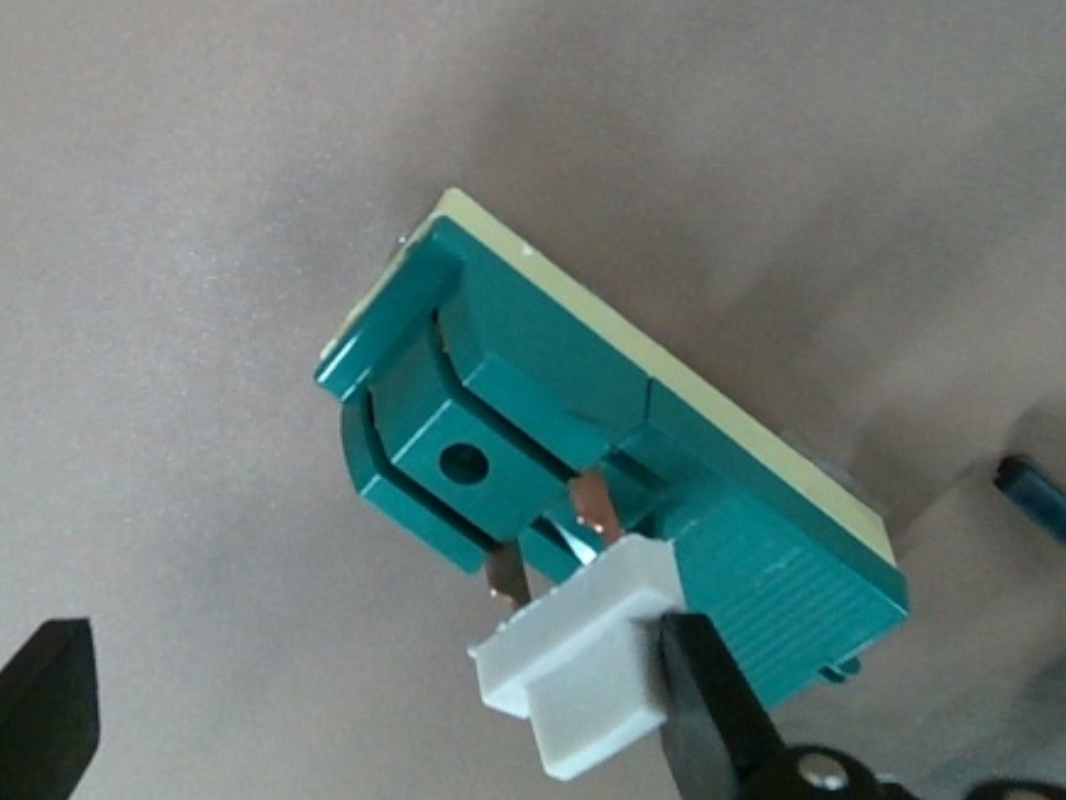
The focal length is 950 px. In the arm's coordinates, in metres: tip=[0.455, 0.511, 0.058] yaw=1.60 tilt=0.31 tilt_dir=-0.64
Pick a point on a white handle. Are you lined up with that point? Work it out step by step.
White handle: at (592, 661)
Where the gripper would land: (439, 455)
Gap right in the image ~ 0.037 m
Gap up in the image ~ 0.004 m
Image right, in the arm's axes = (cos(yaw), sin(yaw)) = (cos(1.60), sin(1.60)) = (-0.029, 1.000)
Image up, in the arm's axes = (-sin(yaw), cos(yaw)) = (-1.000, -0.029)
Move = gap right * image right + gap up * image up = 0.037 * (-0.029, 1.000) + 0.004 * (-1.000, -0.029) = (-0.005, 0.037) m
Goal = tip + move = (0.455, 0.511) + (-0.005, 0.037) = (0.450, 0.548) m
Length of the move = sqrt((-0.005)**2 + 0.037**2) = 0.037 m
Lined up (within 0.02 m)? 0.037 >= 0.02, so no
